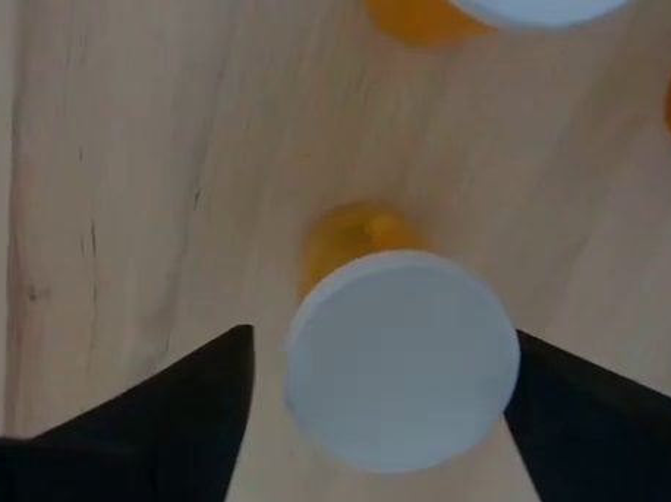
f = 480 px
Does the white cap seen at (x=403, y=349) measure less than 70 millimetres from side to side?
Yes.
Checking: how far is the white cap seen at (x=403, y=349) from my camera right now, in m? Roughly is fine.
0.09
